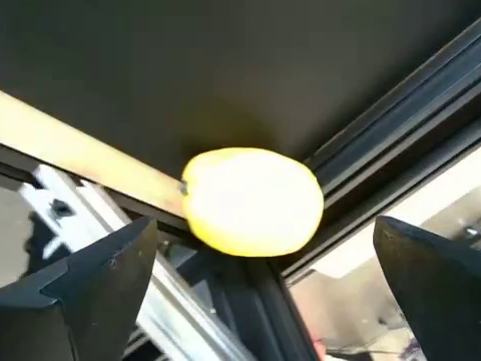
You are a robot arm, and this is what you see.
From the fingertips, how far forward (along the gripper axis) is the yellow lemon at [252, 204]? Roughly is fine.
That'd be 0.03 meters.
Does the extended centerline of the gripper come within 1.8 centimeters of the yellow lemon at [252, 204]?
yes
